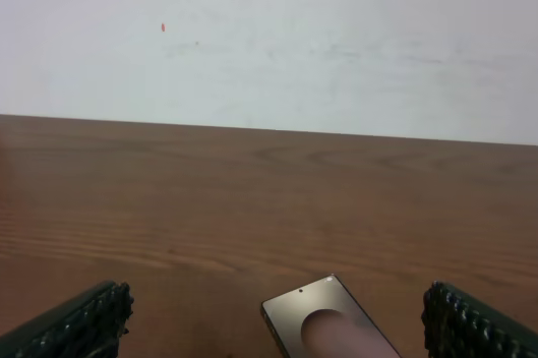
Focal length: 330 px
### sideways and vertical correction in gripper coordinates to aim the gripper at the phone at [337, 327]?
Right by 0.047 m and down by 0.145 m

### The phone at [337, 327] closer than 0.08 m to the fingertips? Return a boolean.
False

